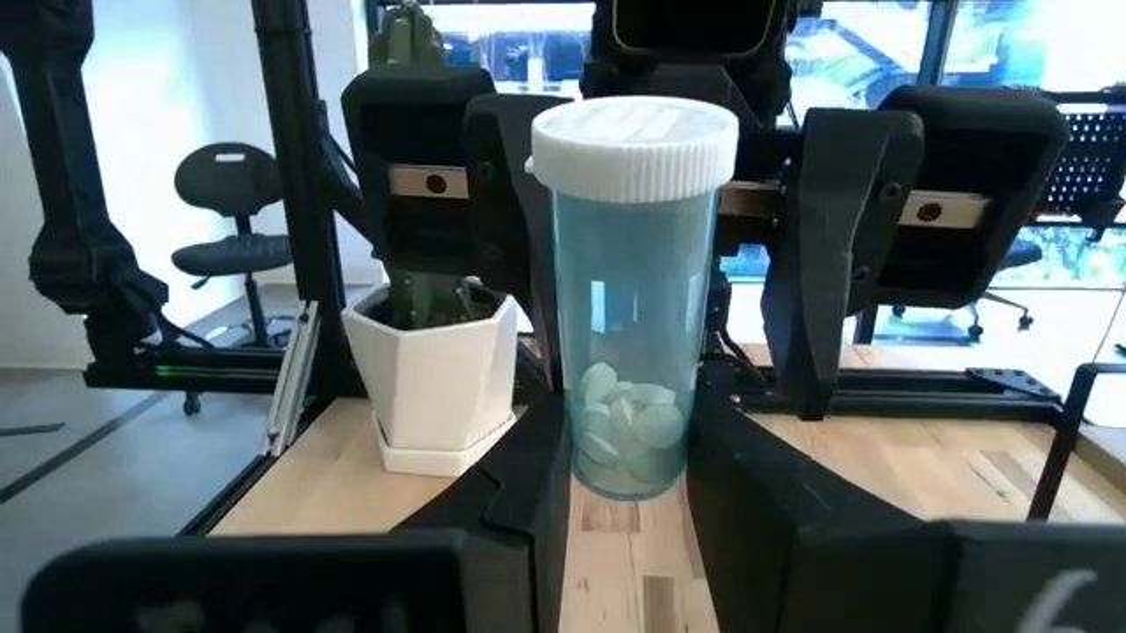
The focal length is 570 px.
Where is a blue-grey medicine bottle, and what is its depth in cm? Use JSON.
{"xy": [627, 301], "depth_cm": 8.3}
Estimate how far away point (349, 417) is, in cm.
56.9
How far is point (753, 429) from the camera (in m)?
0.086
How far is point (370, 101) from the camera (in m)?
0.158
